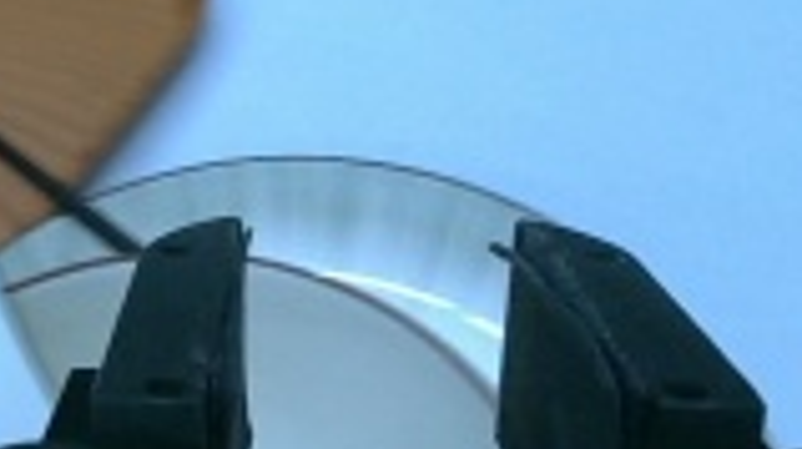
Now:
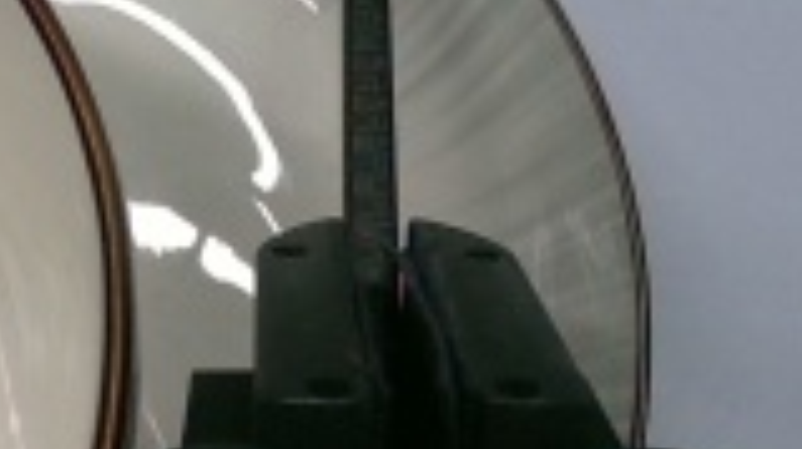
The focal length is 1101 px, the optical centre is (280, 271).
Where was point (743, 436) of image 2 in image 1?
out of view
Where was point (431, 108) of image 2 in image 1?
hidden
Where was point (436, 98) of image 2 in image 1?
hidden
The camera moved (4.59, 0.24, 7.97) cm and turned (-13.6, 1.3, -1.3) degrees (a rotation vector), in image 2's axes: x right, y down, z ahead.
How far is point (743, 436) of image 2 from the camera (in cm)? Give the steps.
Same point in image 1: out of view, so can't triangulate
Estimated depth ≈ 15.0 cm
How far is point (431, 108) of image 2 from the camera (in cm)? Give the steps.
Same point in image 1: hidden, so can't triangulate
Estimated depth ≈ 14.4 cm
